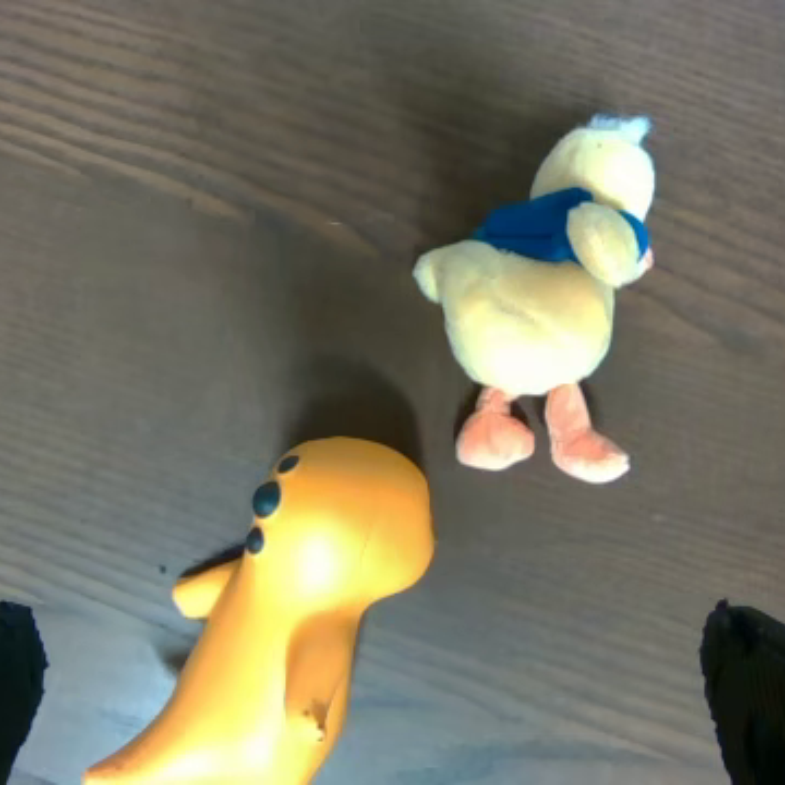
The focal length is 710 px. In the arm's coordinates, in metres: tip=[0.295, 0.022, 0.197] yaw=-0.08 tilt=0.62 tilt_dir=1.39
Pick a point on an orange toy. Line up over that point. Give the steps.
Orange toy: at (339, 546)
Going straight down, the gripper lands at: (330, 561)
Gap right in the image: about 0.003 m
Gap up in the image: about 0.005 m
Image right, in the arm's axes = (cos(yaw), sin(yaw)) = (cos(-0.08), sin(-0.08)) = (0.997, -0.080)
Image up, in the arm's axes = (-sin(yaw), cos(yaw)) = (0.080, 0.997)
Move = gap right * image right + gap up * image up = 0.003 * (0.997, -0.080) + 0.005 * (0.080, 0.997) = (0.003, 0.005) m
New position = tip + move = (0.295, 0.022) + (0.003, 0.005) = (0.298, 0.027) m
Length of the move = sqrt(0.003^2 + 0.005^2) = 0.006 m
Lined up already (within 0.02 m)? 0.006 < 0.02, so yes
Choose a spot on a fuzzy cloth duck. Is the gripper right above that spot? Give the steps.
Fuzzy cloth duck: at (522, 282)
Going straight down, the gripper lands at: (330, 561)
Gap right in the image: about 0.066 m
Gap up in the image: about 0.099 m
Image right, in the arm's axes = (cos(yaw), sin(yaw)) = (cos(-0.08), sin(-0.08)) = (0.997, -0.080)
Image up, in the arm's axes = (-sin(yaw), cos(yaw)) = (0.080, 0.997)
Move = gap right * image right + gap up * image up = 0.066 * (0.997, -0.080) + 0.099 * (0.080, 0.997) = (0.074, 0.093) m
New position = tip + move = (0.295, 0.022) + (0.074, 0.093) = (0.369, 0.115) m
Length of the move = sqrt(0.074^2 + 0.093^2) = 0.119 m
Lined up (within 0.02 m)? 0.119 >= 0.02, so no
